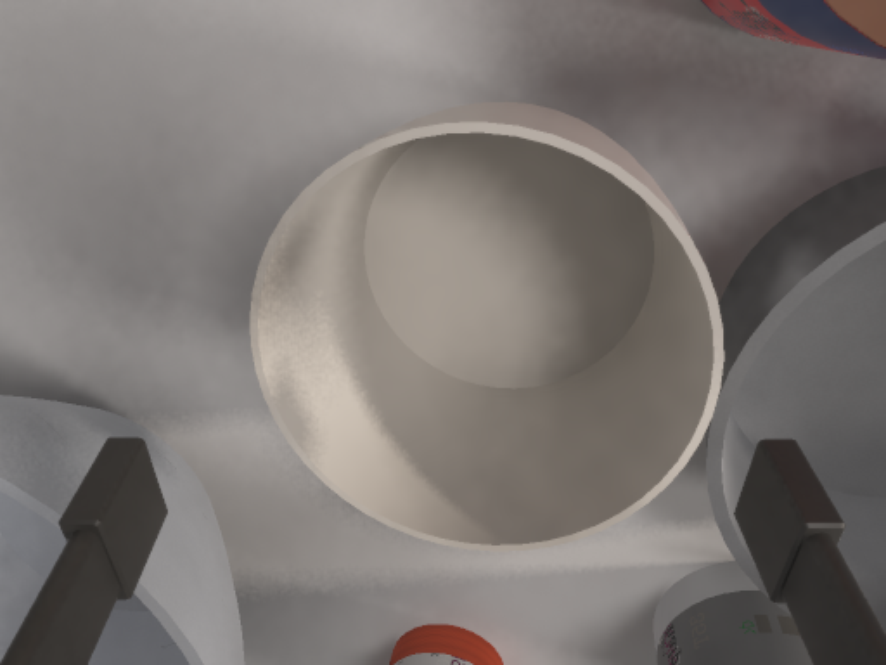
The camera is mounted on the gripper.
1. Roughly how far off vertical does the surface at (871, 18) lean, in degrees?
45°
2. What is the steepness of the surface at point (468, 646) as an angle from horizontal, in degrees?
90°
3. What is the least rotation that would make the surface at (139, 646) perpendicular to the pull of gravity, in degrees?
55°
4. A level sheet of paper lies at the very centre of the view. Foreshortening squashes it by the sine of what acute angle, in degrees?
63°
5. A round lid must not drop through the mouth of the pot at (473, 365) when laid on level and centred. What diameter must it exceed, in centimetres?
10 centimeters
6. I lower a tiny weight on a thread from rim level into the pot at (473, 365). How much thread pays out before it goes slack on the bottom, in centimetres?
7 centimeters
